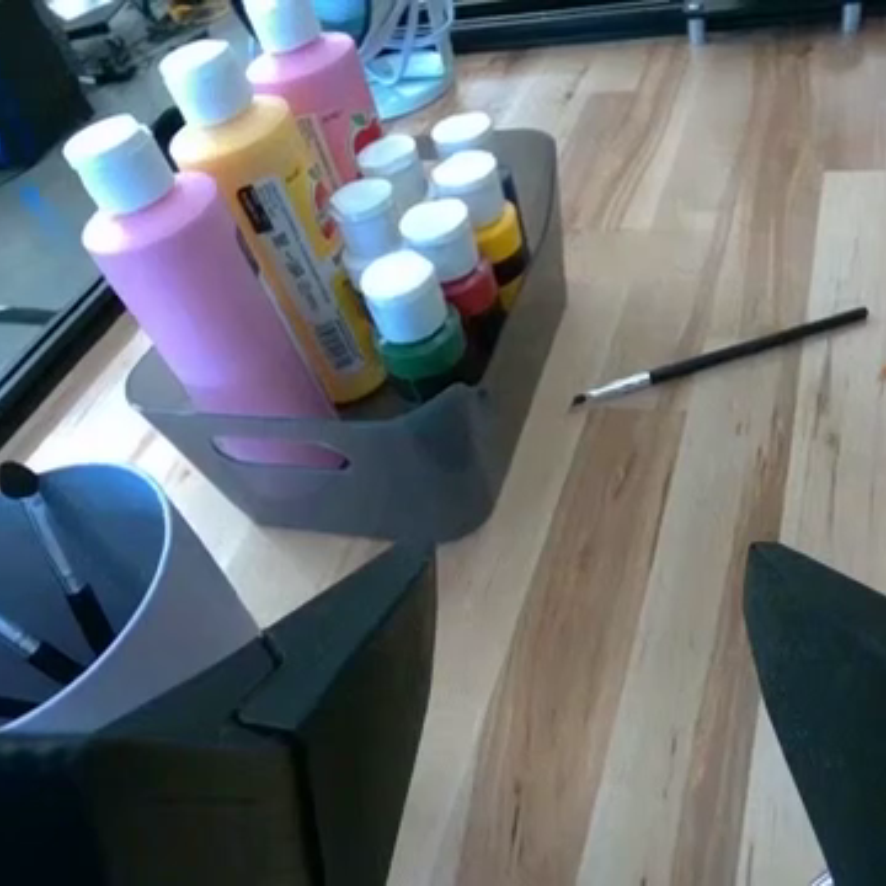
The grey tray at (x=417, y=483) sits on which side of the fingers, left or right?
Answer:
left
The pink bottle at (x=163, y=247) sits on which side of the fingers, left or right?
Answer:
left
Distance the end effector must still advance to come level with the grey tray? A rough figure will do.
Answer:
around 0.18 m
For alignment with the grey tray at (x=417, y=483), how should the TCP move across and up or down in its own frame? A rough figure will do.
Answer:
0.05 m left and 0.06 m down
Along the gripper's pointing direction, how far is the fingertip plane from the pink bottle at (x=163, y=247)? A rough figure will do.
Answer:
around 0.17 m
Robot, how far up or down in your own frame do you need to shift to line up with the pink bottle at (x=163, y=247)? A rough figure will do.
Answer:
0.03 m up
